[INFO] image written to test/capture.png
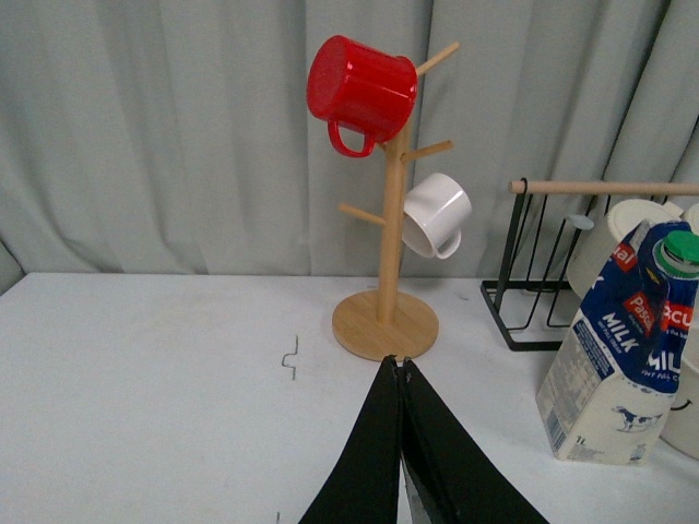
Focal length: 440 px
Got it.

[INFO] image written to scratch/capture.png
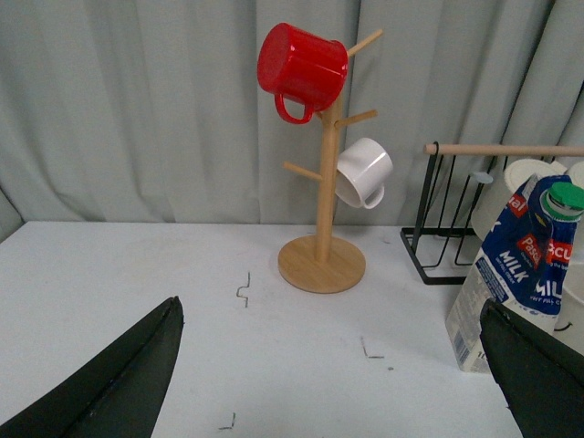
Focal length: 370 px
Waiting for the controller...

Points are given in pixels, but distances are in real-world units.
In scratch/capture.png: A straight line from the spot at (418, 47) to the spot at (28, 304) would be 58 cm long.
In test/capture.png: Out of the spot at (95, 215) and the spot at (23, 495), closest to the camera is the spot at (23, 495).
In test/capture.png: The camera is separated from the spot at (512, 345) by 49 cm.
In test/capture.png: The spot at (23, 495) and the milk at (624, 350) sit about 47 cm from each other.
